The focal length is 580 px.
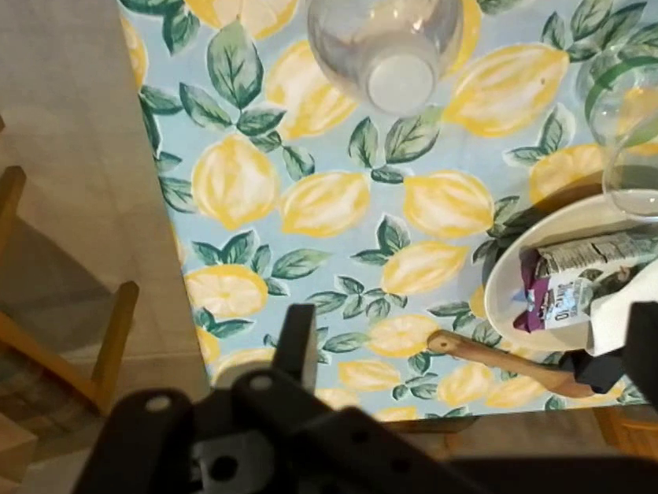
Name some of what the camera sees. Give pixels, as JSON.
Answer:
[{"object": "bottle", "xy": [382, 19]}]

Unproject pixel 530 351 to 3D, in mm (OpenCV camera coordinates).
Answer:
(234, 121, 656)

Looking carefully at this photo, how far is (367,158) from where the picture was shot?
0.45 m

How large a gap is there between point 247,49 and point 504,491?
1.168 feet

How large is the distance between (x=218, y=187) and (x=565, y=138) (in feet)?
0.92

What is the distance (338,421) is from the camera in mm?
94

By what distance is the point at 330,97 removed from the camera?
0.42 m

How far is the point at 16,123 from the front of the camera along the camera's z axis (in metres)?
1.29

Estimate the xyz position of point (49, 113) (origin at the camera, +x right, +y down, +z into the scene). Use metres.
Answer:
(-0.594, -0.285, 1.278)

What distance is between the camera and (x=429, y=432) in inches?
58.36

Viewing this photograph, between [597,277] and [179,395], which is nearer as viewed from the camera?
[179,395]

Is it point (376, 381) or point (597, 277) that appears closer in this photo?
point (597, 277)

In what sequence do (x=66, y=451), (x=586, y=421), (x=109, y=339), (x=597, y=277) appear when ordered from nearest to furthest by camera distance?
(x=597, y=277) → (x=66, y=451) → (x=109, y=339) → (x=586, y=421)

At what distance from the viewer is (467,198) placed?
0.49m

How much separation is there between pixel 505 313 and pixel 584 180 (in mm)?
152

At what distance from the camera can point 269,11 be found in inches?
14.63

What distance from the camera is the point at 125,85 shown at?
1.25m

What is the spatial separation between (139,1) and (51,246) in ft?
4.29
